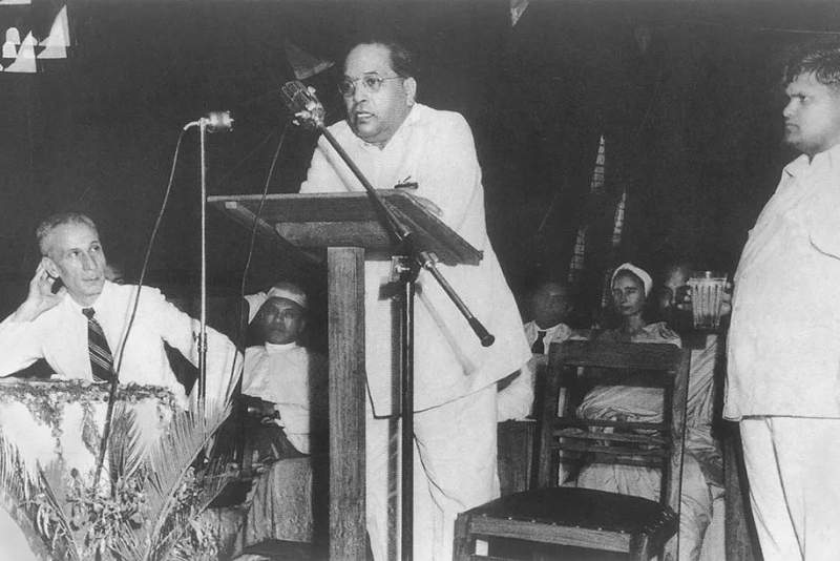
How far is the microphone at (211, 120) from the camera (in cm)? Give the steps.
Edges: (183, 128), (234, 119)
Actual size across the line of sight: about 18.1 cm
Size in pixels = sqrt((234 - 183)^2 + (128 - 119)^2) = 52 px
Focal length: about 880 px
Distance = focal length * actual size / size in pixels = 880 * 18.1 / 52 = 306.3 cm
